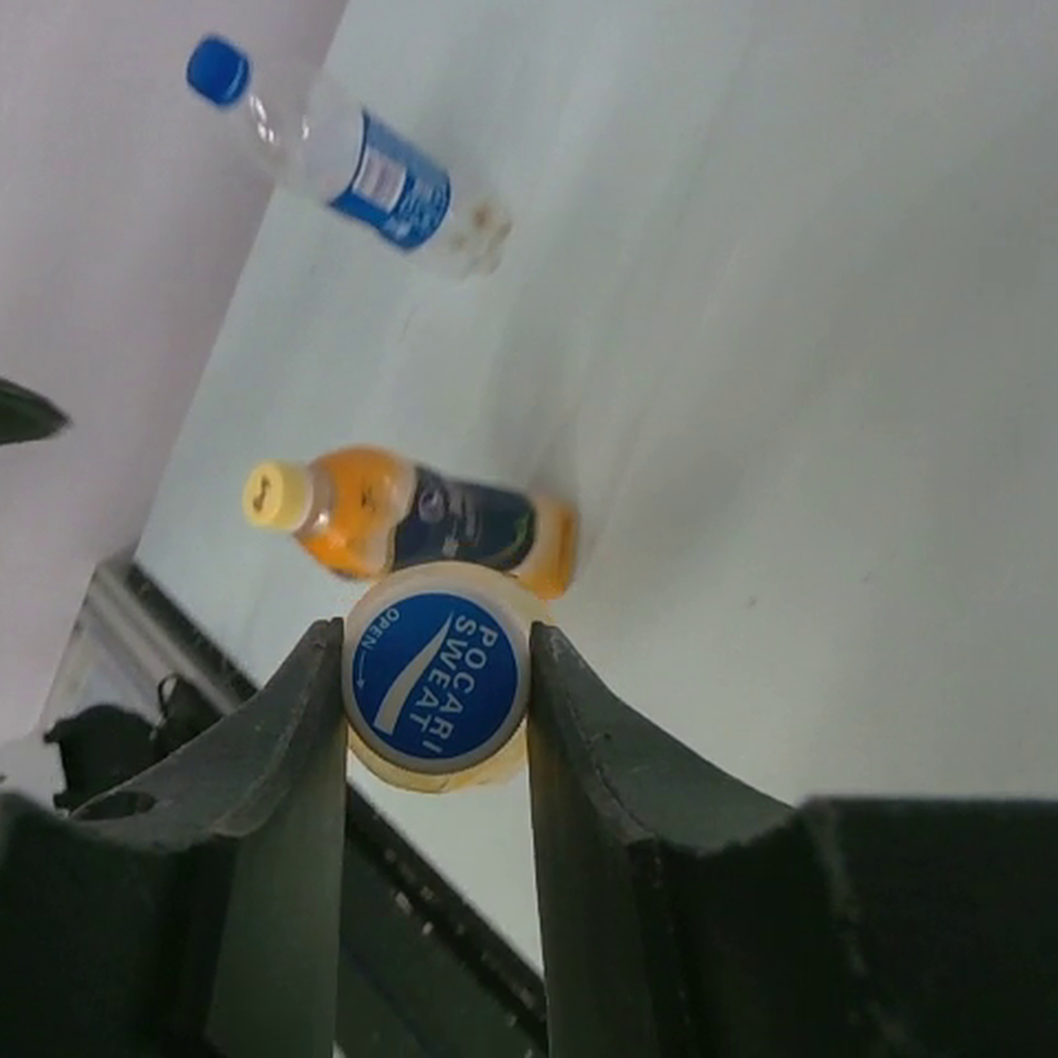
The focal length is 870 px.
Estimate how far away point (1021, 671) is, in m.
0.369
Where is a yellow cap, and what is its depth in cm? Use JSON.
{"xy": [276, 497], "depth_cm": 37.1}
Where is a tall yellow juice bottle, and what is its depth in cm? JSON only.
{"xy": [369, 512], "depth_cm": 39.7}
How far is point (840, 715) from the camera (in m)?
0.415
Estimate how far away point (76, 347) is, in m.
0.803
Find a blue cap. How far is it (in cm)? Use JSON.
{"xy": [217, 71], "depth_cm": 43.8}
